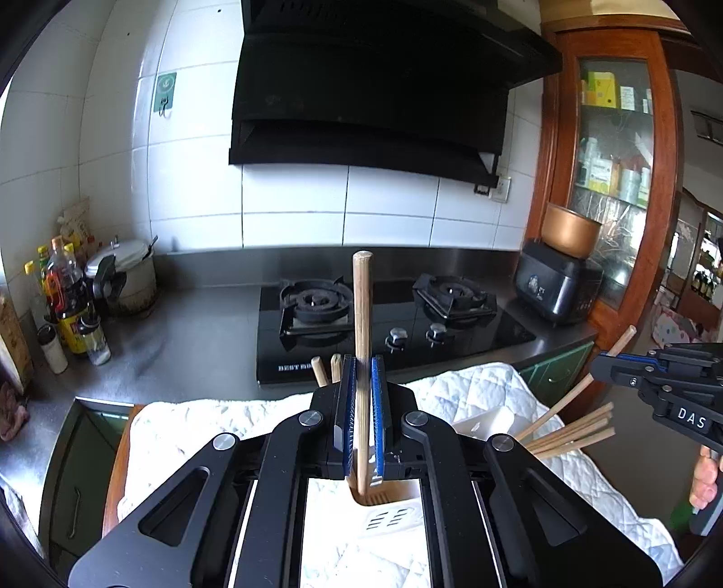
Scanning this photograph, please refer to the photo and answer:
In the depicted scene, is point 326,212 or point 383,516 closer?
point 383,516

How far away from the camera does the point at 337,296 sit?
2.370 ft

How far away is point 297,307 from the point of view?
0.664m

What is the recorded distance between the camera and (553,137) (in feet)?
2.827

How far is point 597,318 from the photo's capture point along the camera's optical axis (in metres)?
0.790

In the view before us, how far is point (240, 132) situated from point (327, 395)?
77.1cm

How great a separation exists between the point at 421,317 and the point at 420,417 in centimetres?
70.2

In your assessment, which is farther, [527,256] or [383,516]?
[527,256]

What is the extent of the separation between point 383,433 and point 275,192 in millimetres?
830

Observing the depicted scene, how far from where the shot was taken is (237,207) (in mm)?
761

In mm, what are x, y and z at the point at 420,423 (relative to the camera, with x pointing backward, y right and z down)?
(-77, 17, 39)

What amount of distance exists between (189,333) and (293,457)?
0.667m

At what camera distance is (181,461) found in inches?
10.95

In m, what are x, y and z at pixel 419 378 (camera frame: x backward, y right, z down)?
(-0.546, 0.112, 0.175)

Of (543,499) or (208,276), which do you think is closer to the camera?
(543,499)

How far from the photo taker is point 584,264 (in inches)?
27.07

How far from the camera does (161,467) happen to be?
10.08 inches
